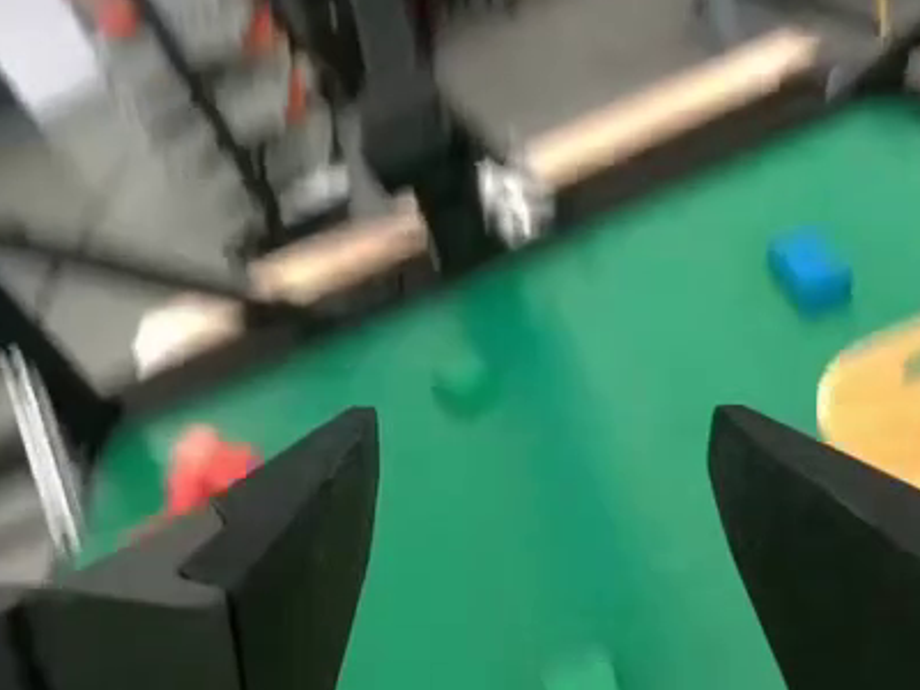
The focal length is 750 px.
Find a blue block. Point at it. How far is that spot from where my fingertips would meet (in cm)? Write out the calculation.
Where the fingertips would meet: at (542, 435), depth ≈ 10.9 cm
Blue block: at (813, 272), depth ≈ 45.5 cm
Ahead = object depth − fingertip depth = 45.5 − 10.9 = 34.6 cm
Right of the fingertips ≈ 20.0 cm
Down from the fingertips ≈ -4.0 cm
Distance = √(ahead² + right² + down²) = √(34.6² + 20.0² + (-4.0)²) = 40.2 cm
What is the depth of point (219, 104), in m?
2.478
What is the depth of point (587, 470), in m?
0.421
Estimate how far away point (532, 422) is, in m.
0.468
